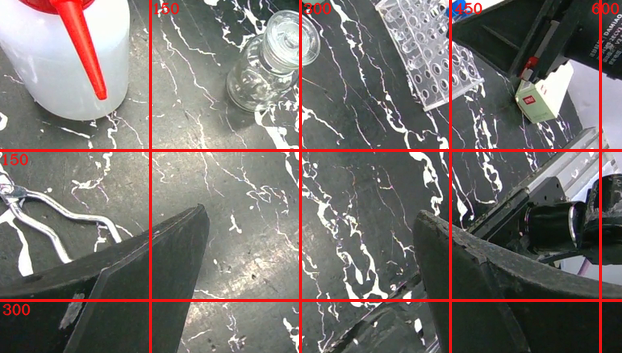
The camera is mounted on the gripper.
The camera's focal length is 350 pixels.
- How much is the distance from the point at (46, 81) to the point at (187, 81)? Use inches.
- The direct distance between the point at (46, 81) and the point at (187, 81) works out to 4.2 inches.
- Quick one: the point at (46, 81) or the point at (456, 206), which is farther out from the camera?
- Seen from the camera, of the point at (456, 206) and the point at (46, 81) the further one is the point at (456, 206).
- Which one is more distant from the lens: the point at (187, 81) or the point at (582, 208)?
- Depth comparison of the point at (187, 81) and the point at (582, 208): the farther is the point at (582, 208).
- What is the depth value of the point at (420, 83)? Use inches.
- The depth of the point at (420, 83) is 15.9 inches.
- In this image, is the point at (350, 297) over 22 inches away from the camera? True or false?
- false
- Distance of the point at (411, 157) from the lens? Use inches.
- The point at (411, 157) appears at a camera distance of 14.9 inches.
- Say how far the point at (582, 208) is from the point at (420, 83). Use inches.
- Measured point to point, the point at (582, 208) and the point at (420, 83) are 9.3 inches apart.
